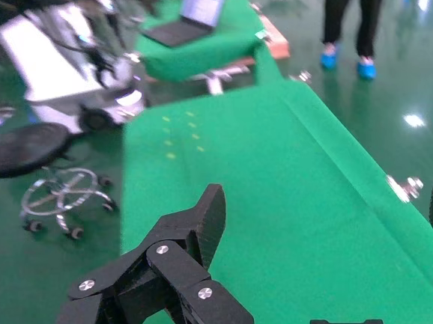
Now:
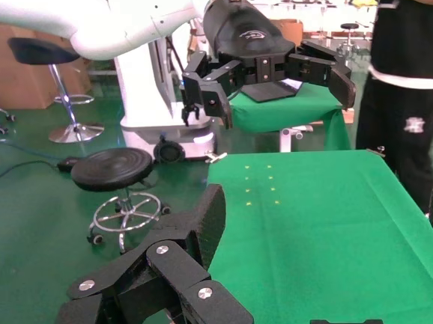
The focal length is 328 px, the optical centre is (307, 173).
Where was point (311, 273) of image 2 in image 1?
[239, 213]
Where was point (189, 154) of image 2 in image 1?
[118, 119]
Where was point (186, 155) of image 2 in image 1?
[116, 120]
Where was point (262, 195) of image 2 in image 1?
[184, 144]
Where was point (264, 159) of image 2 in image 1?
[184, 106]
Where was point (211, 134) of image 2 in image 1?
[138, 93]
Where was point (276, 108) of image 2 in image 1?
[193, 51]
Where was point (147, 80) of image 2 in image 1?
[42, 42]
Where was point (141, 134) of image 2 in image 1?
[56, 106]
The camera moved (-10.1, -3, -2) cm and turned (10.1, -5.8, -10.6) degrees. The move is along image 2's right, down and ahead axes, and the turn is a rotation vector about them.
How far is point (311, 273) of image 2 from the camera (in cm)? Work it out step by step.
Match in image 1: (239, 213)
Lens distortion: small
Without the rotation = (239, 213) rotated by (-10.1, 5.8, 10.6) degrees = (260, 261)
Shift in x = 260 − 311 = -51 px
Pixels from centre = 260 − 307 = -47 px
Depth = (focal length × move right − pixels from centre × move ahead) / shift = (328 × (-10.1) − (-47) × (-2)) / (-51) = (-3312.8 − 94) / (-51) = -3406.8 / (-51) = 66.8 cm
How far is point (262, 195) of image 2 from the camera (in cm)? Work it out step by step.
Match in image 1: (184, 144)
Lens distortion: small
Without the rotation = (184, 144) rotated by (-10.1, 5.8, 10.6) degrees = (223, 183)
Shift in x = 223 − 262 = -39 px
Pixels from centre = 223 − 307 = -84 px
Depth = (focal length × move right − pixels from centre × move ahead) / shift = (328 × (-10.1) − (-84) × (-2)) / (-39) = (-3312.8 − 168) / (-39) = -3480.8 / (-39) = 89.3 cm
